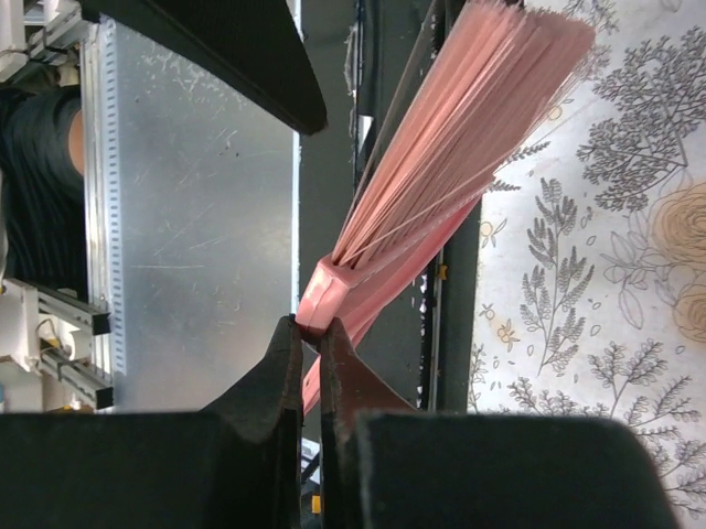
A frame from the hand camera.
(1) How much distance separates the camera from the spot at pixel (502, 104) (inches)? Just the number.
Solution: 3.8
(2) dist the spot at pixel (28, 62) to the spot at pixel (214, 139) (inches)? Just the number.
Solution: 21.2
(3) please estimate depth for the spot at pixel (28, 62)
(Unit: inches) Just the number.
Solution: 29.5
